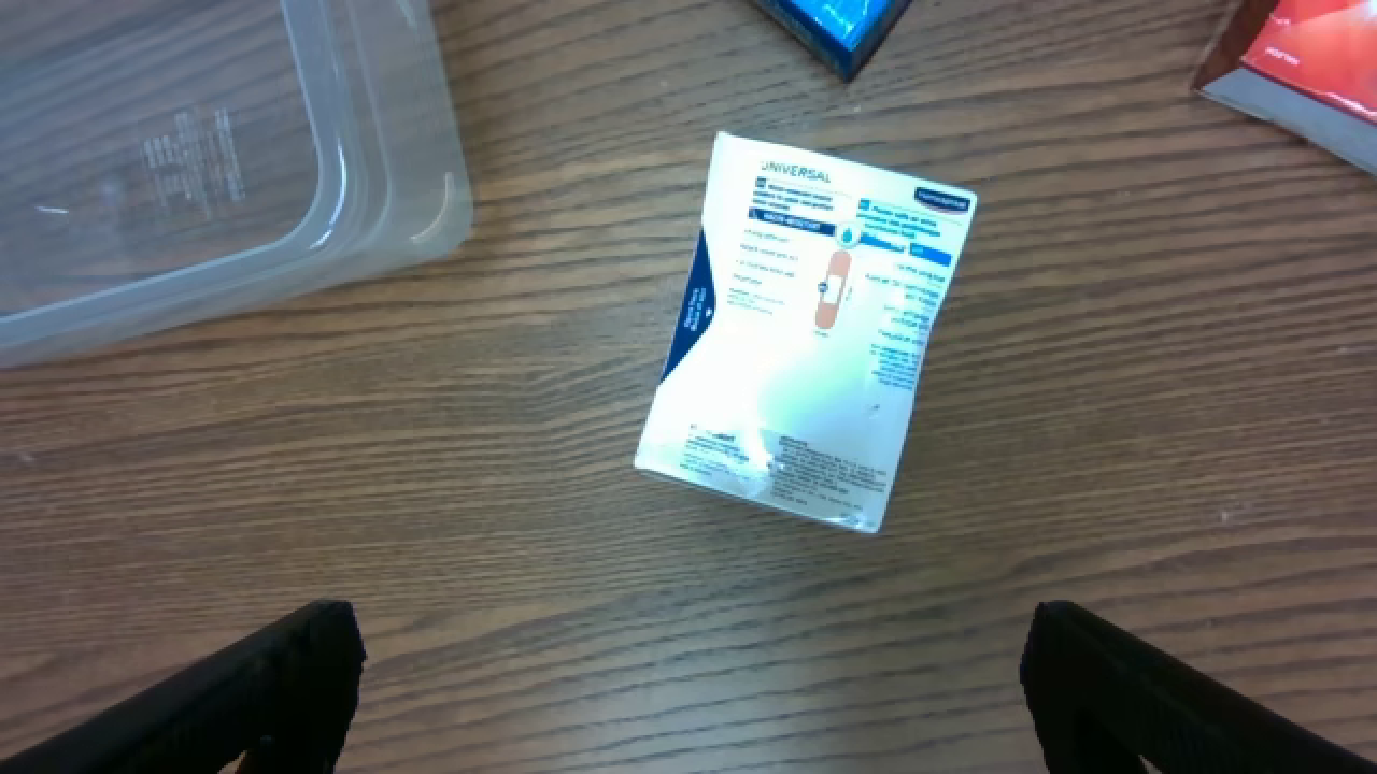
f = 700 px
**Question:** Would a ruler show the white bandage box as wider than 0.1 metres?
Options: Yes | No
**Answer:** No

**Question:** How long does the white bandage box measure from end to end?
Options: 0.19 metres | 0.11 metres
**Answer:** 0.11 metres

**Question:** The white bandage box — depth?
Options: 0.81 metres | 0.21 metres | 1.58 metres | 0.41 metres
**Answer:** 0.21 metres

